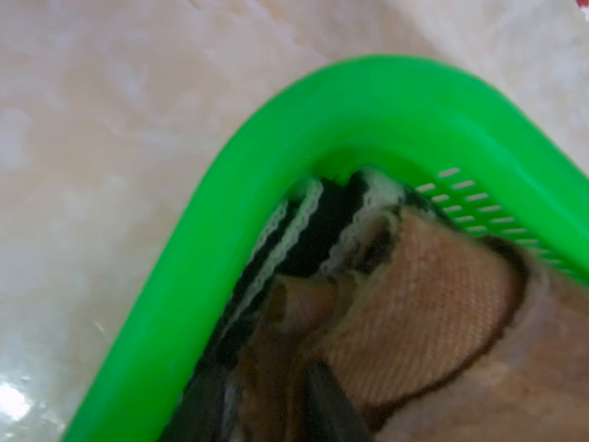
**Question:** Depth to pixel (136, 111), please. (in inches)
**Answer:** Maybe 5.3 inches.

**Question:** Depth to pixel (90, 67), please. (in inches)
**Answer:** Maybe 5.0 inches.

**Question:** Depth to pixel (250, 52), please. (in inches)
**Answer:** Maybe 6.2 inches.

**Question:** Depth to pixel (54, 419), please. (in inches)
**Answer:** Maybe 4.9 inches.

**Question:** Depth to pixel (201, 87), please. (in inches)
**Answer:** Maybe 5.8 inches.

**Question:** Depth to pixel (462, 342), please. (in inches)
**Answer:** Maybe 4.3 inches.

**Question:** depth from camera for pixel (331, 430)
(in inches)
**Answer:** Close to 2.7 inches.

